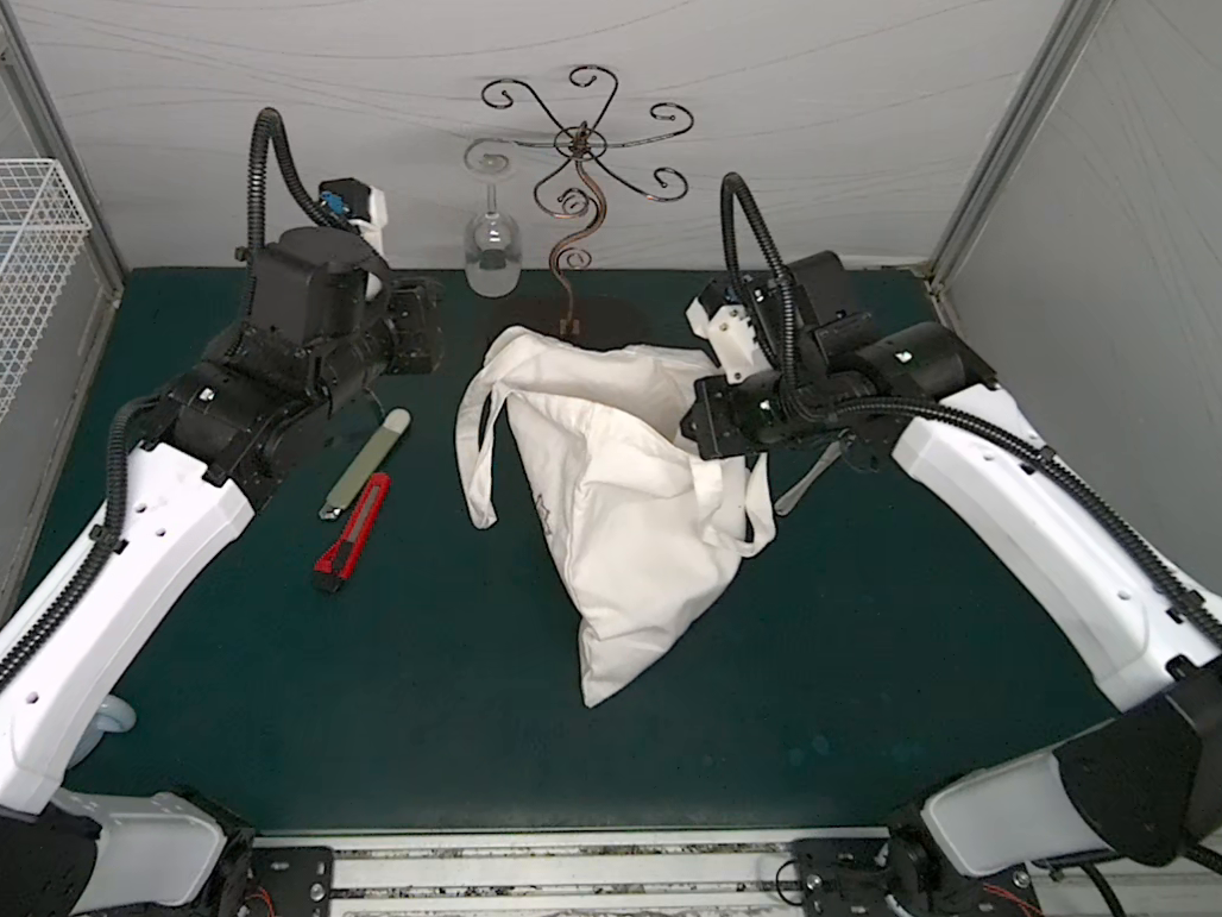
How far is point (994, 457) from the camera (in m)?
0.499
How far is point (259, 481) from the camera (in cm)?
48.3
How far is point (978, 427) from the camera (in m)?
0.496
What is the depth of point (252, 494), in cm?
48.1
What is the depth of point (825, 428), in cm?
58.7
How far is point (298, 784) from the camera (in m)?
0.851
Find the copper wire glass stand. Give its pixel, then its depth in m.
(578, 180), 0.956 m
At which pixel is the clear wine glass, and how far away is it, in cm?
(489, 246), 96.7 cm
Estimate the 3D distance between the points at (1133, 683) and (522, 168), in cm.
63.2
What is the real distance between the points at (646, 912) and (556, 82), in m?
0.817
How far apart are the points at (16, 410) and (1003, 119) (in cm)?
113.9
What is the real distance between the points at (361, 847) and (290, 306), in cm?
54.8
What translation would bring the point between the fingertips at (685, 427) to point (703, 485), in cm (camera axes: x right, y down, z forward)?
-0.2, 4.2, -7.6
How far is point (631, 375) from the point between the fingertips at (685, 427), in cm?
9.3
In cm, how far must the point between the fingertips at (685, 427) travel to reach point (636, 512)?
10.4
